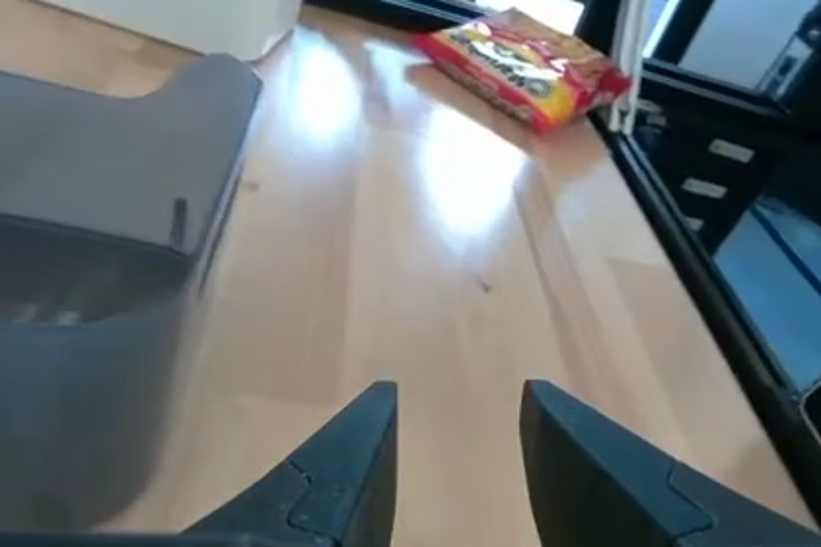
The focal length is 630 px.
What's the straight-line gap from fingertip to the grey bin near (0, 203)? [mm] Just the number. 210
